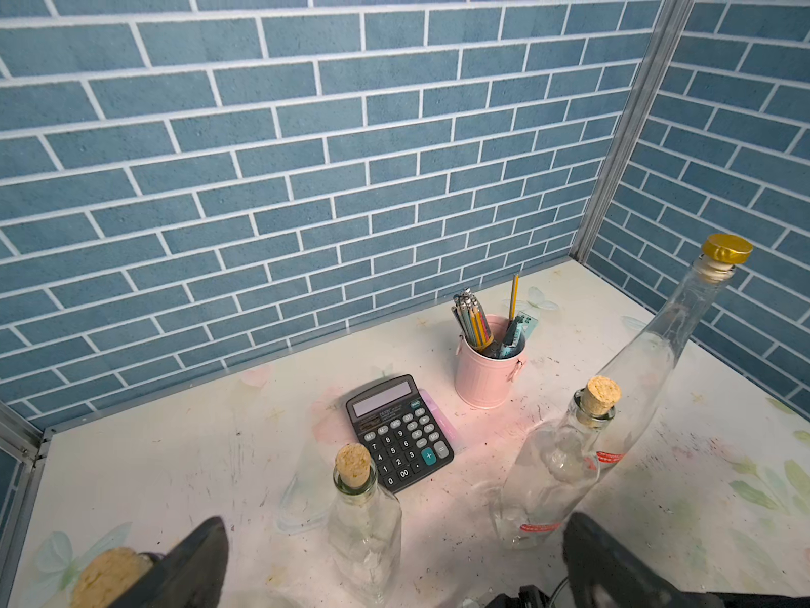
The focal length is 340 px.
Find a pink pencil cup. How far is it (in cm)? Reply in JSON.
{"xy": [485, 376], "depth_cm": 51.8}
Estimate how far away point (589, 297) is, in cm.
76.4
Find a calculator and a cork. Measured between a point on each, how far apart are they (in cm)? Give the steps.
Calculator: pixel (394, 423), depth: about 51.6 cm
Cork: pixel (353, 459), depth: about 22.6 cm
Gap in the image plane: about 6.2 cm
Depth gap = 51.6 - 22.6 = 29.0 cm
Distance = sqrt(gap in the image plane^2 + depth gap^2) = sqrt(6.2^2 + 29.0^2) = 29.7 cm
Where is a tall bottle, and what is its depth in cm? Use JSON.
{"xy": [640, 368], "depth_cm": 34.3}
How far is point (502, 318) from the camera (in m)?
0.541
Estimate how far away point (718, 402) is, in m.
0.575
